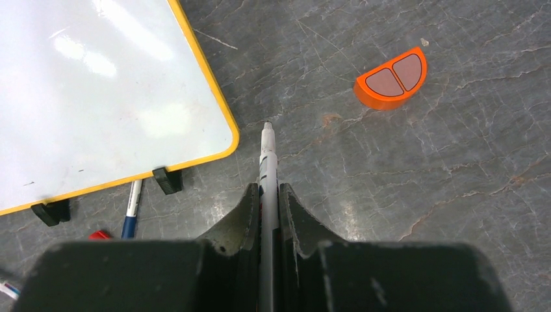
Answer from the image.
Please tell me the depth of the marker at (267, 156) as seen from the camera.
[A] 9.7 cm
[B] 15.4 cm
[C] 6.1 cm
[B] 15.4 cm
How far off is the spot at (208, 74) from whoever took this picture?
[A] 11.4 cm
[B] 23.1 cm
[C] 47.0 cm
[B] 23.1 cm
If you measured straight from the marker at (267, 156) to the spot at (38, 212) with a ruler, what would you get?
[A] 17.4 cm
[B] 51.9 cm
[C] 30.0 cm
[D] 89.9 cm
[C] 30.0 cm
The spot at (178, 164) or the spot at (172, 39): which one is nearer the camera?
[A] the spot at (178, 164)
[B] the spot at (172, 39)
[B] the spot at (172, 39)
In this picture, how far from the camera is the spot at (38, 212)?
[A] 30.3 cm
[B] 60.1 cm
[C] 119.3 cm
[A] 30.3 cm
How much distance separates the camera from the spot at (277, 60)?
[A] 31.1 cm
[B] 109.8 cm
[C] 58.5 cm
[D] 206.3 cm
[A] 31.1 cm
The spot at (221, 214): less than 70 cm from camera?
[A] Yes
[B] No
[A] Yes
